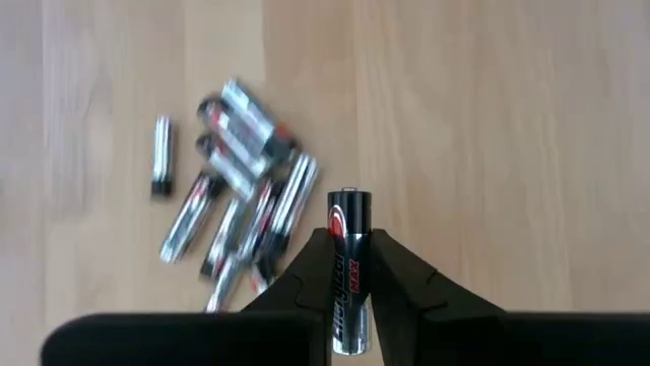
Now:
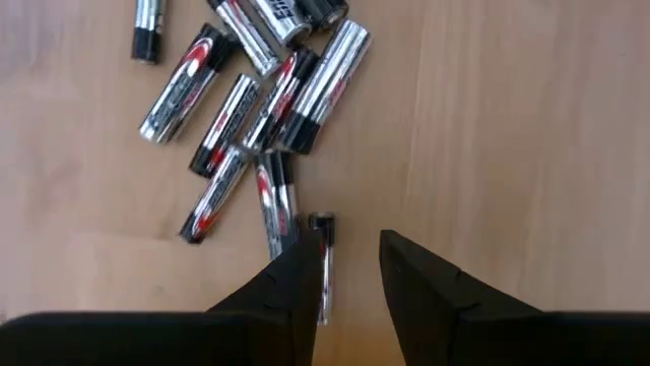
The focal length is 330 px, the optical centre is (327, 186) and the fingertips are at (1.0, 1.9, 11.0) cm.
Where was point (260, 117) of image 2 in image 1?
[248, 233]
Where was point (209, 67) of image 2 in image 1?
[207, 200]
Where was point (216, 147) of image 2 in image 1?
[219, 257]
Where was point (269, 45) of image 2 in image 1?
[249, 178]
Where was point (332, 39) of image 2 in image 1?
[292, 171]
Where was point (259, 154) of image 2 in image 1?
[251, 260]
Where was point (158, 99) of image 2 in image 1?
[173, 227]
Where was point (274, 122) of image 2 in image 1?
[258, 236]
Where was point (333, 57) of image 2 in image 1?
[294, 184]
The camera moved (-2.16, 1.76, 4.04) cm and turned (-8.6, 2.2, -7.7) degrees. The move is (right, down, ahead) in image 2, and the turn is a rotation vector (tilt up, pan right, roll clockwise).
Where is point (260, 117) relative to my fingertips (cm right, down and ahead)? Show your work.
Same point in image 1: (248, 233)
Lens distortion: small
Corrected for the turn = (248, 233) rotated by (8.6, -2.2, 7.7) degrees = (233, 172)
Parallax in y = 172 - 117 = 55 px
Pixels from centre = 172 - 186 = -14 px
Depth = (focal length * move down - pixels from centre * move ahead) / parallax = (330 * 1.76 - (-14) * 4.04) / 55 = (580.8 - (-56.56)) / 55 = 637.36 / 55 = 11.6 cm
Right of the camera = (x - centre x) * depth / focal length = (260 - 327) * 11.6 / 330 = -2.4 cm
Down from the camera = (y - centre y) * depth / focal length = (117 - 186) * 11.6 / 330 = -2.4 cm
From the fingertips = (right, down, depth) - fingertips = (-2.4, -2.4, 11.6) - (1.0, 1.9, 11.0) = (-3.4, -4.3, 0.6) cm
Is that point where the fingertips would close? no
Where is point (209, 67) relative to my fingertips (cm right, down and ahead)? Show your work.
Same point in image 1: (207, 200)
Lens distortion: small
Corrected for the turn = (207, 200) rotated by (8.6, -2.2, 7.7) degrees = (194, 133)
Parallax in y = 133 - 67 = 66 px
Pixels from centre = 133 - 186 = -53 px
Depth = (focal length * move down - pixels from centre * move ahead) / parallax = (330 * 1.76 - (-53) * 4.04) / 66 = (580.8 - (-214.12)) / 66 = 794.92 / 66 = 12.0 cm
Right of the camera = (x - centre x) * depth / focal length = (209 - 327) * 12.0 / 330 = -4.3 cm
Down from the camera = (y - centre y) * depth / focal length = (67 - 186) * 12.0 / 330 = -4.3 cm
From the fingertips = (right, down, depth) - fingertips = (-4.3, -4.3, 12.0) - (1.0, 1.9, 11.0) = (-5.3, -6.2, 1.0) cm
Is that point where the fingertips would close? no
